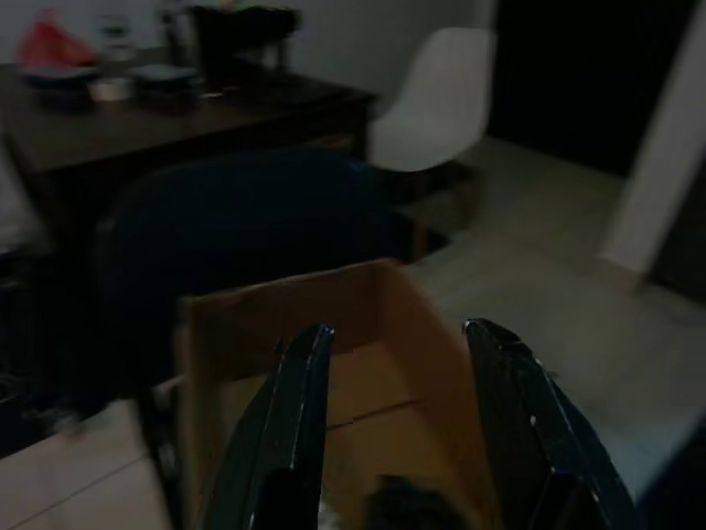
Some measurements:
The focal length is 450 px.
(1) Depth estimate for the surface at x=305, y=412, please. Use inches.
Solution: 2.9 in.
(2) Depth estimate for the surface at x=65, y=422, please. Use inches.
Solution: 39.9 in.
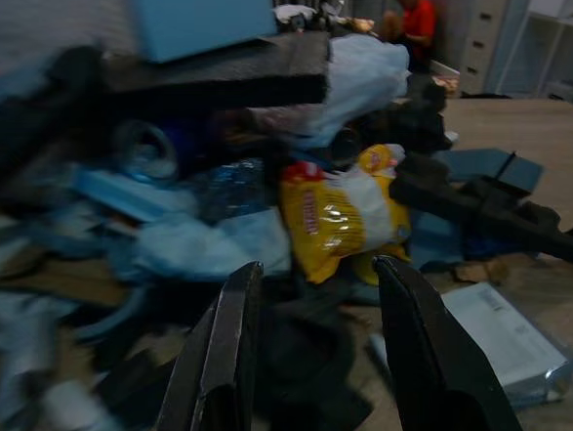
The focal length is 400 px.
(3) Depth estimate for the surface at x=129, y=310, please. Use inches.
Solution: 9.9 in.
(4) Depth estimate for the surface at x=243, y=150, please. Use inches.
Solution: 12.2 in.
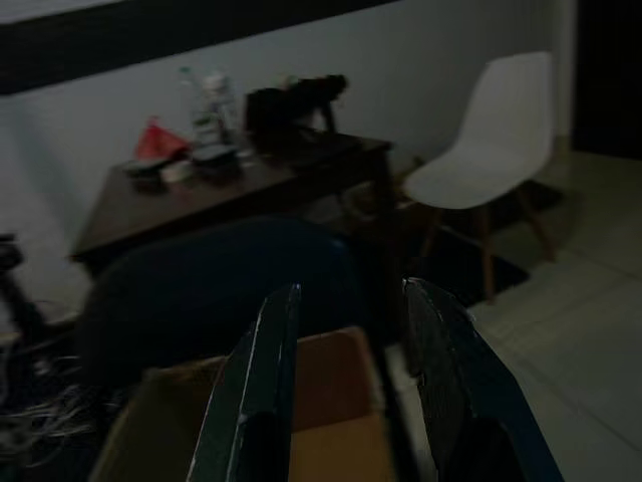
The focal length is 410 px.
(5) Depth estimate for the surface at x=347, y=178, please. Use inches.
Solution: 34.9 in.
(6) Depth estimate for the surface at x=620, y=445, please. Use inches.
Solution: 33.7 in.
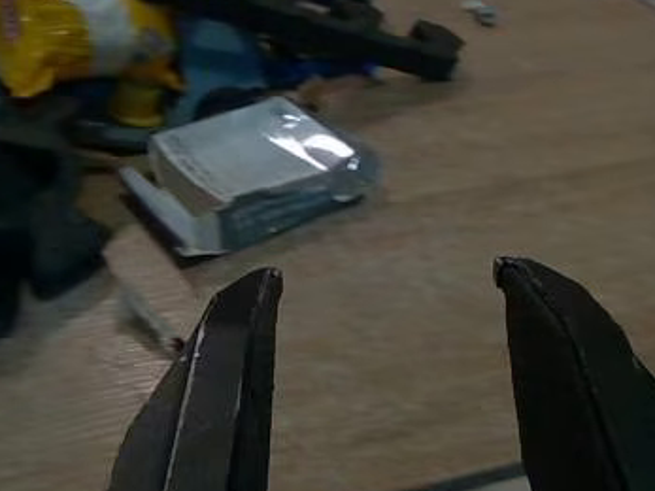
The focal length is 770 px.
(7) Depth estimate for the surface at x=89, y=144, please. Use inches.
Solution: 14.8 in.
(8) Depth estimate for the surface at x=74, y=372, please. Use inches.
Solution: 10.8 in.
